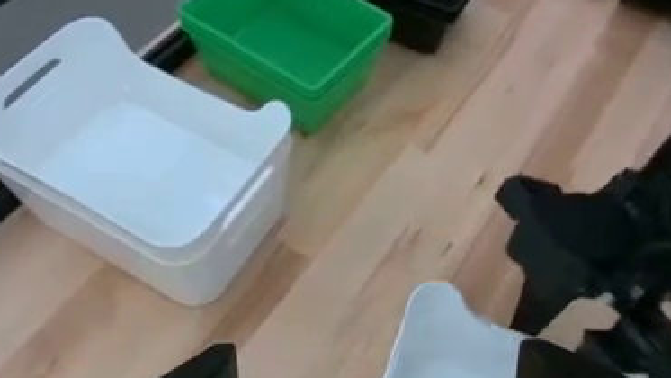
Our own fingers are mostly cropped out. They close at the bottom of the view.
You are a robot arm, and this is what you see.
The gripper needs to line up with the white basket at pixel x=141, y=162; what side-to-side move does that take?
16.6cm left
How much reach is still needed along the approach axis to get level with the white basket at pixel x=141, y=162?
approx. 39.3cm
